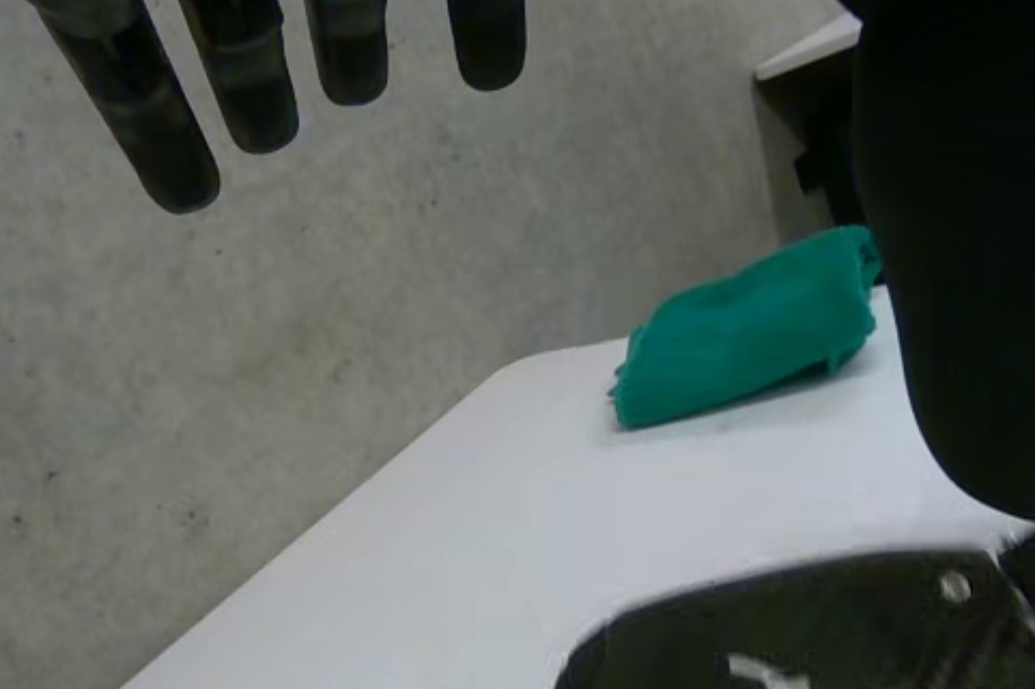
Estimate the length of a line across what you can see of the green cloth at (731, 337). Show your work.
Physical size ≈ 20.7 cm
Edge pixels: (617, 379), (870, 287)
Size in the image = sqrt((870 - 617)^2 + (379 - 287)^2) = 269 px
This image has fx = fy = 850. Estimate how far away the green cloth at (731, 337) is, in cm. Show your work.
Distance = focal length * physical size / size in the image = 850 * 20.7 / 269 = 65.4 cm
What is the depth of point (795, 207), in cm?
176.3
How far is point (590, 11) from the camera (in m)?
1.265
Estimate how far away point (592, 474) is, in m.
0.636
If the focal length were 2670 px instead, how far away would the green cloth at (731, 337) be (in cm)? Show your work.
Distance = focal length * physical size / size in the image = 2670 * 20.7 / 269 = 205.5 cm
